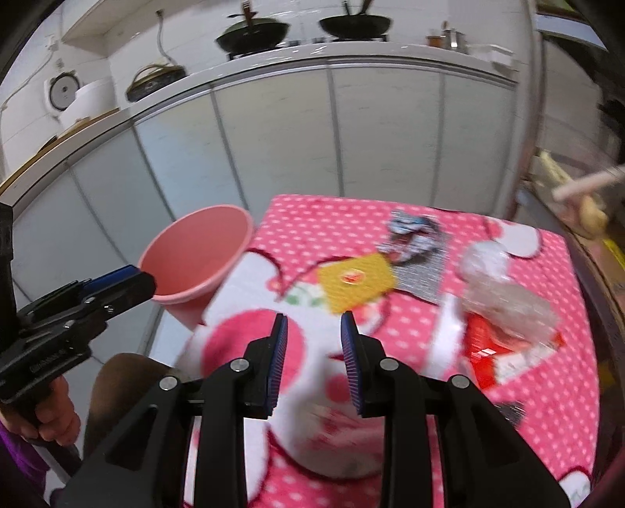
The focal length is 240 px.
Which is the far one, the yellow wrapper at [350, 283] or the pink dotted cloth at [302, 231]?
the pink dotted cloth
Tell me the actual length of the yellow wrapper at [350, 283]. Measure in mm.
73 mm
